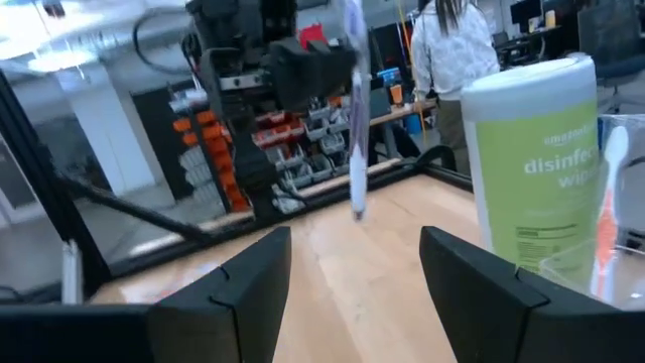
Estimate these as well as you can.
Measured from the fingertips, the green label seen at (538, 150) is 233 mm away.
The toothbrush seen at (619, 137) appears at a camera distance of 255 mm.
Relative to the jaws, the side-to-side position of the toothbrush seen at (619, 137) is 222 mm right.
